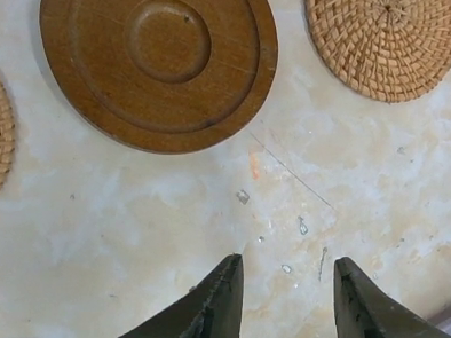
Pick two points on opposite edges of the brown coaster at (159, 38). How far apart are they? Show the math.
True span ≈ 10.8 cm
Opposite edges: (44, 44), (276, 44)
Span in the image = 276 − 44 = 232 px
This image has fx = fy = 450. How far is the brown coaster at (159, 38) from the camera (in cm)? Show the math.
Distance from the camera = focal length × true span ÷ span in the image = 450 × 10.8 ÷ 232 = 20.9 cm
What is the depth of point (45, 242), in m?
0.206
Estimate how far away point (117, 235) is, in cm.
21.7
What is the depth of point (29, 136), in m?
0.201
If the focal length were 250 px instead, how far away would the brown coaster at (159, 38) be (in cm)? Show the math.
Distance from the camera = focal length × true span ÷ span in the image = 250 × 10.8 ÷ 232 = 11.6 cm
